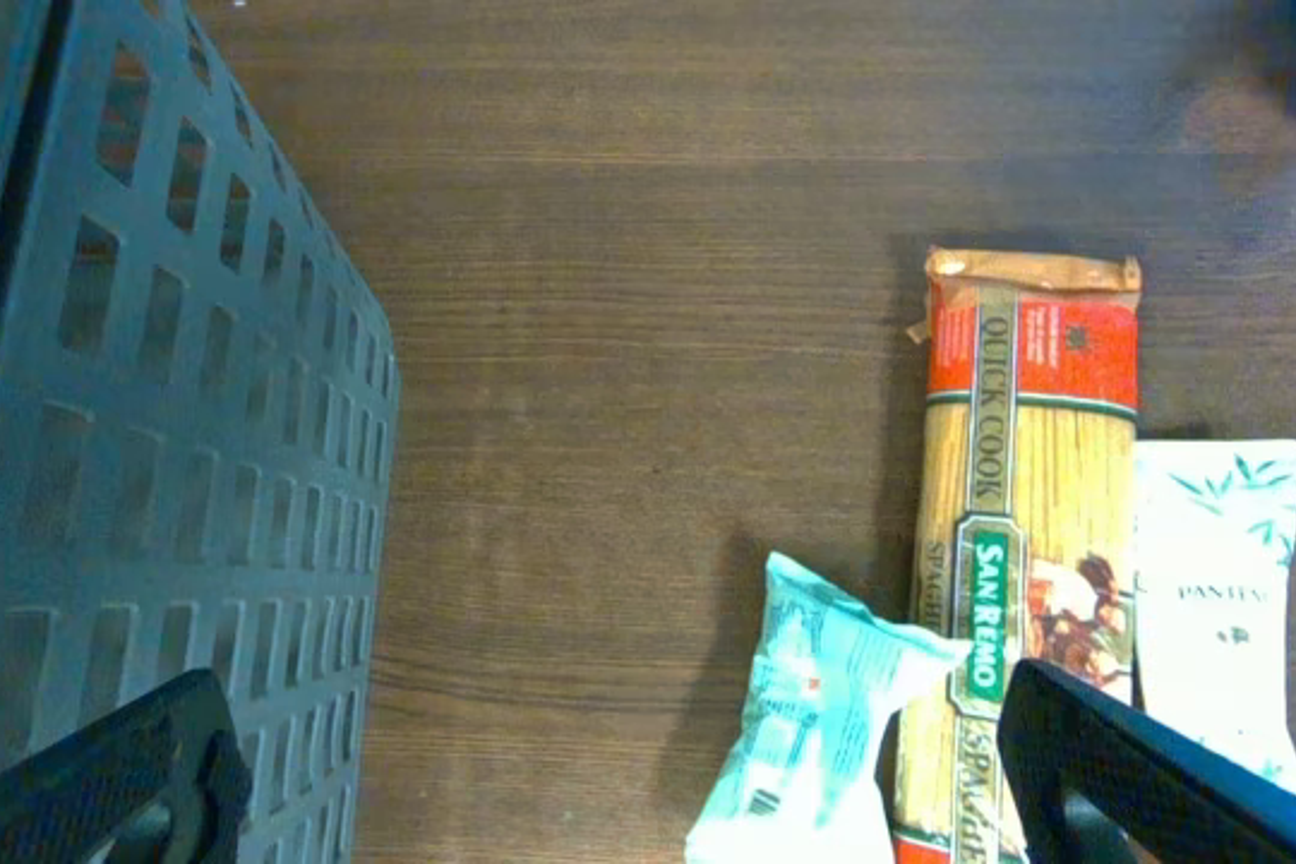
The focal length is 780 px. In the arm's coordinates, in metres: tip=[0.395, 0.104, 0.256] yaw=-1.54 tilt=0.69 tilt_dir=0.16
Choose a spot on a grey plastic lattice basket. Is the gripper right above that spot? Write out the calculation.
Grey plastic lattice basket: pixel (142, 543)
Going straight down, the gripper lands at: (679, 643)
Error right in the picture: about -0.106 m
Error up in the picture: about 0.025 m
Picture right, in the arm's axes = (cos(yaw), sin(yaw)) = (cos(-1.54), sin(-1.54)) = (0.031, -1.000)
Picture up, in the arm's axes = (-sin(yaw), cos(yaw)) = (1.000, 0.031)
Move = error right * picture right + error up * picture up = -0.106 * (0.031, -1.000) + 0.025 * (1.000, 0.031) = (0.022, 0.107) m
Target = tip + move = (0.395, 0.104) + (0.022, 0.107) = (0.417, 0.211) m
Distance to move = sqrt(0.022^2 + 0.107^2) = 0.109 m
Lined up (within 0.02 m)? 0.109 >= 0.02, so no
